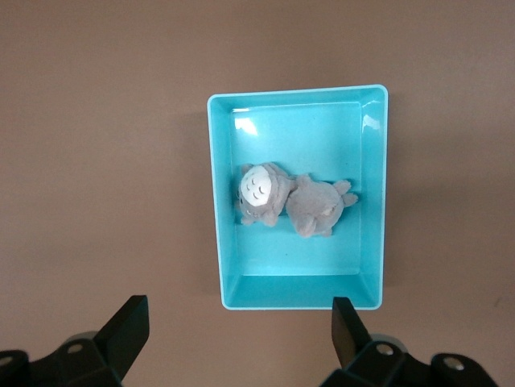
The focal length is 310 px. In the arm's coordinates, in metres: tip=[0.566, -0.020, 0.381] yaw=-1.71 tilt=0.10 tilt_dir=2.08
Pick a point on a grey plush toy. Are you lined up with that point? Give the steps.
Grey plush toy: at (315, 205)
Spot straight below the gripper: (270, 206)
Error right in the image ≈ 0.068 m
Error up in the image ≈ 0.003 m
Image right, in the arm's axes = (cos(yaw), sin(yaw)) = (cos(-1.71), sin(-1.71)) = (-0.139, -0.990)
Image up, in the arm's axes = (-sin(yaw), cos(yaw)) = (0.990, -0.139)
Move = error right * image right + error up * image up = 0.068 * (-0.139, -0.990) + 0.003 * (0.990, -0.139) = (-0.006, -0.068) m
Goal = tip + move = (0.566, -0.020) + (-0.006, -0.068) = (0.560, -0.088) m
Distance to move = sqrt((-0.006)^2 + (-0.068)^2) = 0.068 m
Lined up (within 0.02 m)? 0.068 >= 0.02, so no
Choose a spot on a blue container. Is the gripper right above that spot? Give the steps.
Blue container: at (326, 133)
Spot straight below the gripper: (270, 206)
Error right in the image ≈ 0.091 m
Error up in the image ≈ 0.111 m
Image right, in the arm's axes = (cos(yaw), sin(yaw)) = (cos(-1.71), sin(-1.71)) = (-0.139, -0.990)
Image up, in the arm's axes = (-sin(yaw), cos(yaw)) = (0.990, -0.139)
Move = error right * image right + error up * image up = 0.091 * (-0.139, -0.990) + 0.111 * (0.990, -0.139) = (0.097, -0.106) m
Goal = tip + move = (0.566, -0.020) + (0.097, -0.106) = (0.663, -0.126) m
Distance to move = sqrt(0.097^2 + (-0.106)^2) = 0.144 m
Lined up (within 0.02 m)? 0.144 >= 0.02, so no
